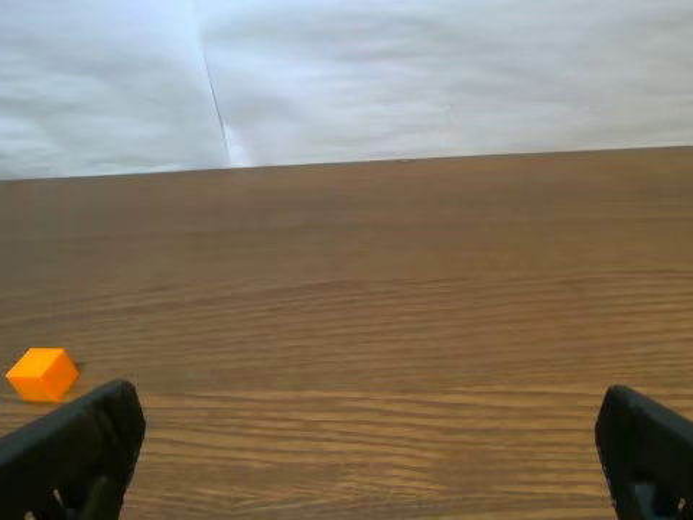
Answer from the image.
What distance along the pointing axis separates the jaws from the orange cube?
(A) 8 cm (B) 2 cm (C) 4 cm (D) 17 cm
D
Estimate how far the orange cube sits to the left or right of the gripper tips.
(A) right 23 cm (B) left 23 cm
B
